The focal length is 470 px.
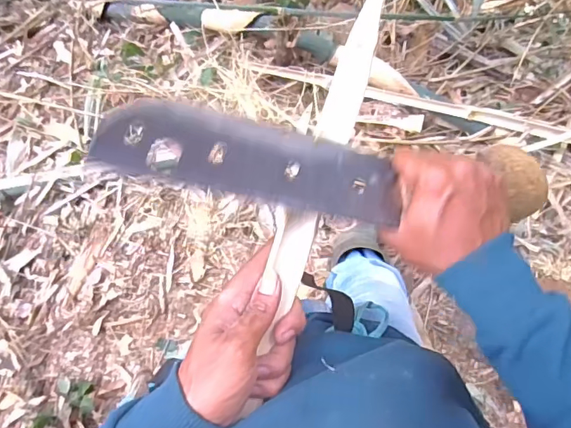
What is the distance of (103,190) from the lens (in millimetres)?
1432

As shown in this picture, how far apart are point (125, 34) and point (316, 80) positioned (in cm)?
106.0

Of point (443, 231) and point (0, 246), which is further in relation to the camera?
point (0, 246)

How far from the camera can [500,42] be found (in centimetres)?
175.4

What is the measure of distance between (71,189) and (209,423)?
51.27 inches

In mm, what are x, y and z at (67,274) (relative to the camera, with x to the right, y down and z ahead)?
(-607, 167, 1370)

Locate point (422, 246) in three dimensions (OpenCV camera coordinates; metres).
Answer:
(0.099, 0.024, 0.334)

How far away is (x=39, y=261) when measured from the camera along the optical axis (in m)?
1.434

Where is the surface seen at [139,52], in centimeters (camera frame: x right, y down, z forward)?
(-48.8, -54.3, 160.2)

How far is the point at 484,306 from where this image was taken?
1.052 ft

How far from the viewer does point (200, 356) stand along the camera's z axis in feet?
1.019

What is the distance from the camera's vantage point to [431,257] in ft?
1.087

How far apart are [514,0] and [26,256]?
6.826ft

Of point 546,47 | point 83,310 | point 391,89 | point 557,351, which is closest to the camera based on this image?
point 557,351

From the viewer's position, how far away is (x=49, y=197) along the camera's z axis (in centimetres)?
146.0

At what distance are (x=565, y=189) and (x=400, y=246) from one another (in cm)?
123.2

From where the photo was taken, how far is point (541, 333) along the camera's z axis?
0.994 ft

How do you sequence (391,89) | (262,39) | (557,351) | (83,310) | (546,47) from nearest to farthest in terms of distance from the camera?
(557,351), (83,310), (391,89), (262,39), (546,47)

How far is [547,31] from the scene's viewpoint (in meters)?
1.892

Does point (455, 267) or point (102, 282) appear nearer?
point (455, 267)

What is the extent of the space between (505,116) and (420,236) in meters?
1.296

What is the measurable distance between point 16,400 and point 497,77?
1836 mm
